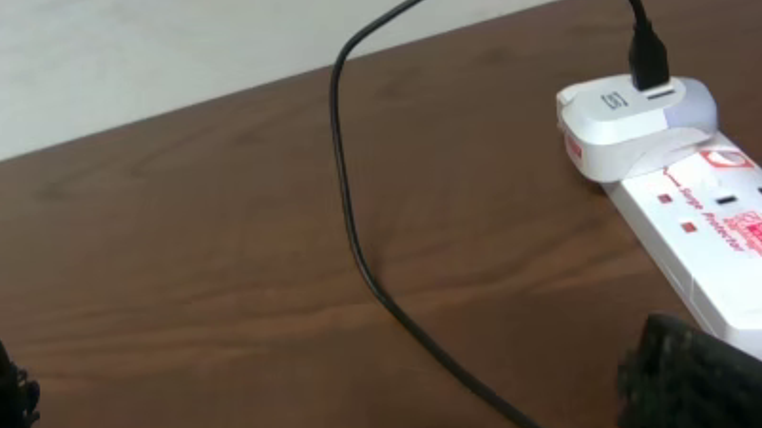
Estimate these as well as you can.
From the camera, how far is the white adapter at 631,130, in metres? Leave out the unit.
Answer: 0.301
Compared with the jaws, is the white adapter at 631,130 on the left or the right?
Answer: right
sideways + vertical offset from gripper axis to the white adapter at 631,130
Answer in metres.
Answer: 0.157 right and 0.042 down
